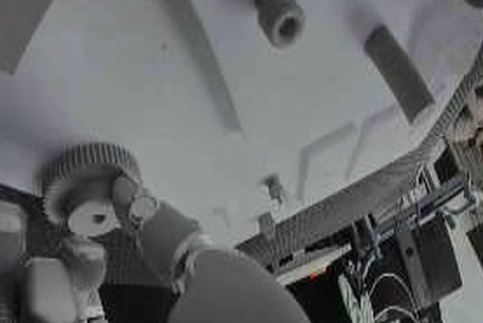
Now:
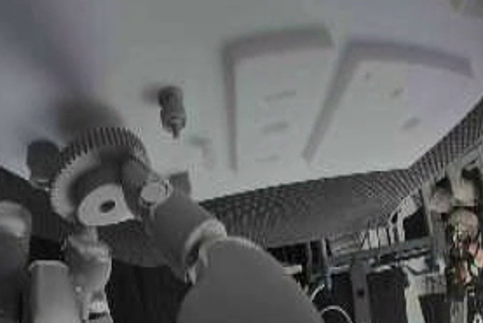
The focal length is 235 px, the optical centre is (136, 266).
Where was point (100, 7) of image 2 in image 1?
[251, 150]
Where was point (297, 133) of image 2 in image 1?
[339, 168]
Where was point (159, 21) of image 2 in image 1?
[276, 149]
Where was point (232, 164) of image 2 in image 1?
[298, 197]
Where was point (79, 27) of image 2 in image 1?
[238, 159]
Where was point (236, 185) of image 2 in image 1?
[299, 207]
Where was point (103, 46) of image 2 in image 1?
[246, 165]
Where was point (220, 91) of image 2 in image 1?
[297, 166]
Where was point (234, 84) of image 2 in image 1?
[307, 164]
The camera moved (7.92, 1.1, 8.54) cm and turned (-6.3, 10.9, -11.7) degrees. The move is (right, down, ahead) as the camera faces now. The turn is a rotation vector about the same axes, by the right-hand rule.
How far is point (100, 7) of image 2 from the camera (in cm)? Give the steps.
Same point in image 1: (251, 150)
Lens distortion: too large to triangulate
Estimated depth ~ 6.7 cm
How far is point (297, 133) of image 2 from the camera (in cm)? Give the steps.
Same point in image 1: (339, 168)
Lens distortion: too large to triangulate
Estimated depth ~ 13.2 cm
